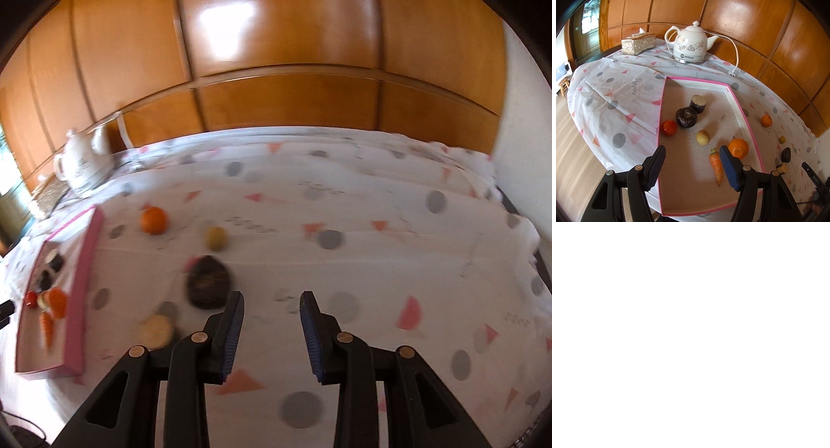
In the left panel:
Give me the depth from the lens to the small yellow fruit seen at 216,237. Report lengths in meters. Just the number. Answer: 0.219
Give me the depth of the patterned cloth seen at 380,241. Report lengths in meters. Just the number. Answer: 0.213
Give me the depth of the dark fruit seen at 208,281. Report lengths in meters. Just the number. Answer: 0.174
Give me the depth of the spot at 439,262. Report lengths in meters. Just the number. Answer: 0.181
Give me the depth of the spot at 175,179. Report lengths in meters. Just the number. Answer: 0.334
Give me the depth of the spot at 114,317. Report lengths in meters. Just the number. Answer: 0.172
